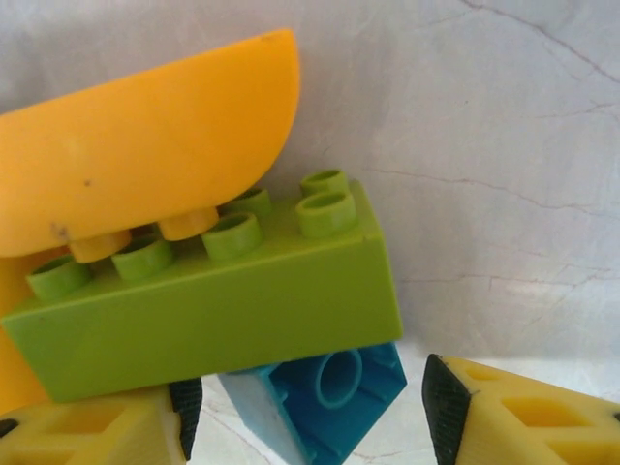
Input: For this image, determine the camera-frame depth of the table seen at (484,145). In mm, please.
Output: 79 mm.
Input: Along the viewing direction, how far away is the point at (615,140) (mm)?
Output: 78 mm.
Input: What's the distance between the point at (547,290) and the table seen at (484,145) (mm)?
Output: 41 mm.
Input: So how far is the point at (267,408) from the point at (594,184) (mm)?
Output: 83 mm.
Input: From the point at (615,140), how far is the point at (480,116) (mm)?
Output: 29 mm.
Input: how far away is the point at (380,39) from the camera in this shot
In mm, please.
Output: 72 mm.
